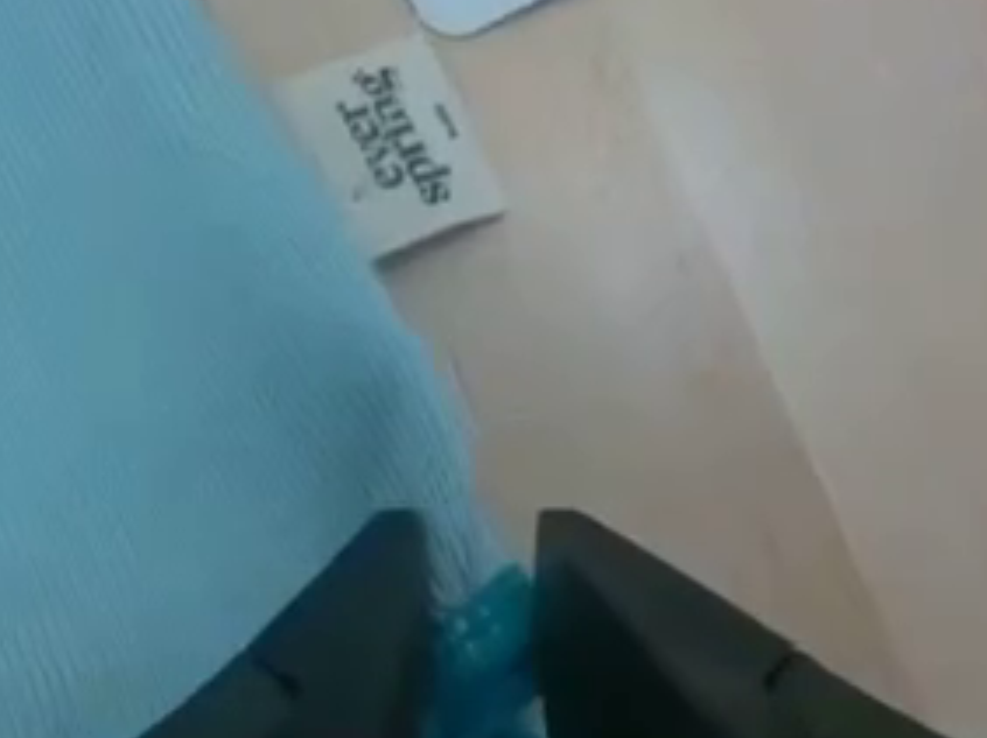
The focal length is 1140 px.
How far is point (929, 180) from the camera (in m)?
0.131
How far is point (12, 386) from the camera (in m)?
0.129
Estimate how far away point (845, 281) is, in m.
0.129
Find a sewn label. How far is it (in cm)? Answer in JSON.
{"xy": [404, 152], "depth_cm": 13.3}
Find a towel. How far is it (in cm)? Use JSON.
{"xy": [481, 683], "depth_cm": 10.6}
